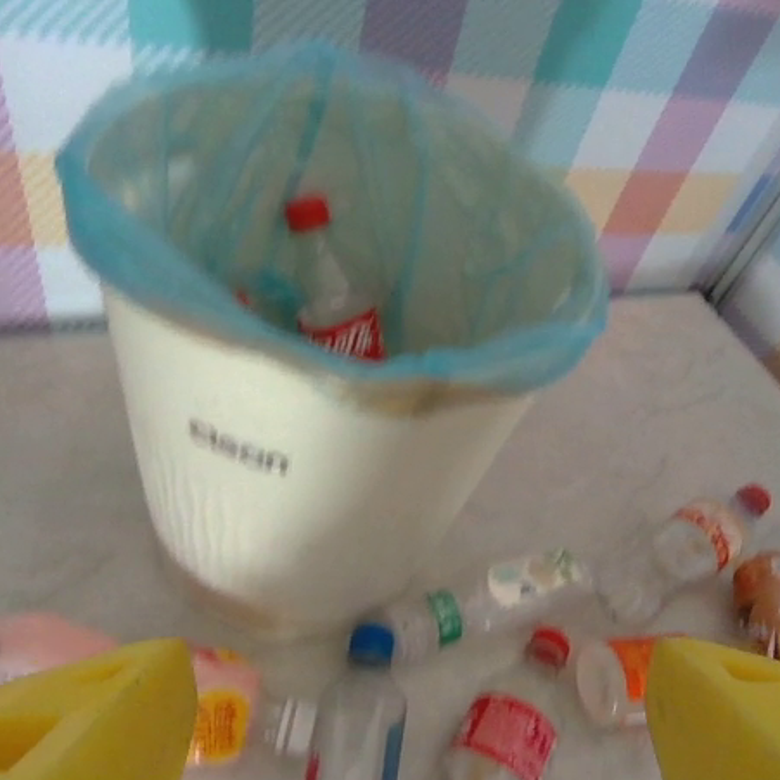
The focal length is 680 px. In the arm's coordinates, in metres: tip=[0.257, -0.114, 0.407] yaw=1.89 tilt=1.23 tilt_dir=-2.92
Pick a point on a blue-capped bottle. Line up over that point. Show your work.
Blue-capped bottle: at (350, 779)
Going straight down, the gripper lands: below the image
Offset right in the image: about 0.047 m
Offset up in the image: about 0.086 m
Image right, in the arm's axes = (cos(yaw), sin(yaw)) = (cos(1.89), sin(1.89)) = (-0.314, 0.949)
Image up, in the arm's axes = (-sin(yaw), cos(yaw)) = (-0.949, -0.314)
Move = offset right * image right + offset up * image up = 0.047 * (-0.314, 0.949) + 0.086 * (-0.949, -0.314) = (-0.096, 0.018) m
Target = tip + move = (0.257, -0.114) + (-0.096, 0.018) = (0.161, -0.096) m
Distance to move = sqrt((-0.096)^2 + 0.018^2) = 0.098 m
Lined up already (within 0.02 m)? 0.098 >= 0.02, so no
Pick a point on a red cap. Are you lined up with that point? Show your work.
Red cap: at (308, 211)
Going straight down, the gripper lands: below the image
Offset right in the image: about -0.033 m
Offset up in the image: about 0.387 m
Image right, in the arm's axes = (cos(yaw), sin(yaw)) = (cos(1.89), sin(1.89)) = (-0.314, 0.949)
Image up, in the arm's axes = (-sin(yaw), cos(yaw)) = (-0.949, -0.314)
Move = offset right * image right + offset up * image up = -0.033 * (-0.314, 0.949) + 0.387 * (-0.949, -0.314) = (-0.357, -0.153) m
Target = tip + move = (0.257, -0.114) + (-0.357, -0.153) = (-0.100, -0.267) m
Distance to move = sqrt((-0.357)^2 + (-0.153)^2) = 0.388 m
Lined up (within 0.02 m)? 0.388 >= 0.02, so no
